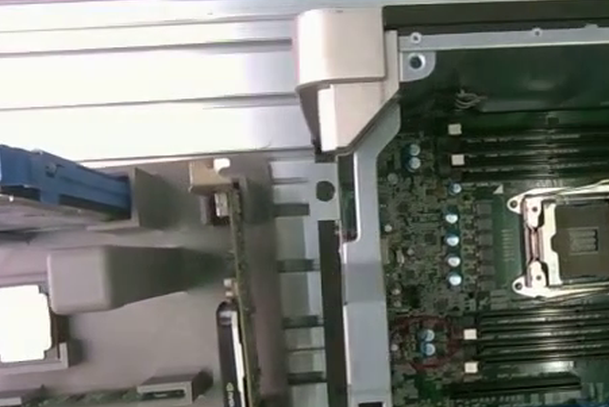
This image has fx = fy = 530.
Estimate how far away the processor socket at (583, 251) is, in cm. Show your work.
True span ≈ 7.4 cm
Edge pixels: (579, 187), (586, 295)
Apparent span = √((586 − 579)² + (295 − 187)²) = 108 px
Depth = focal length × true span ÷ apparent span = 530 × 7.4 ÷ 108 = 36.3 cm
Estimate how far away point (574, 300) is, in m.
0.36
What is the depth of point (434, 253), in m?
0.36
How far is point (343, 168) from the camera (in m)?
0.23
